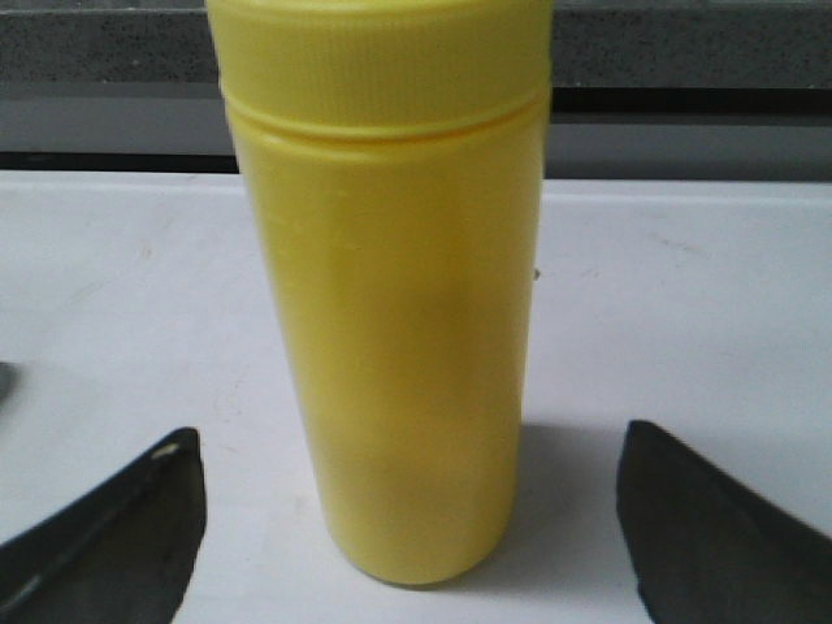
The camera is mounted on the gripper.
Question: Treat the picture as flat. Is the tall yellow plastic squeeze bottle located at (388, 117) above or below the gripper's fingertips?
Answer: above

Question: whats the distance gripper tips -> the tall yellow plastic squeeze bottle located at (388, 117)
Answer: 6.3 cm

